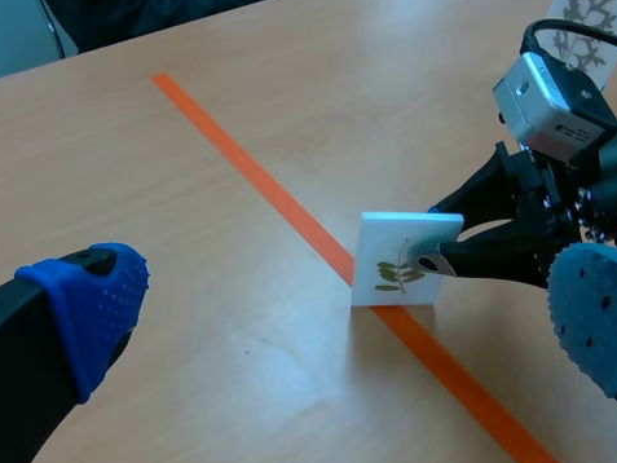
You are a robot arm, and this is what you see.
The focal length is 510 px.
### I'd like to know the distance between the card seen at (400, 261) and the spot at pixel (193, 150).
approx. 232 millimetres

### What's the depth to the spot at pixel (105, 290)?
approx. 97 millimetres

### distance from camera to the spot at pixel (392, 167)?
approx. 450 millimetres

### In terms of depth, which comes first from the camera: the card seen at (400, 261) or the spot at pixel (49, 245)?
the card seen at (400, 261)

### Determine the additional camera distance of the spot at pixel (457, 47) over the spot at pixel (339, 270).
approx. 201 millimetres

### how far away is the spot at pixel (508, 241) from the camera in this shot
approx. 270 millimetres

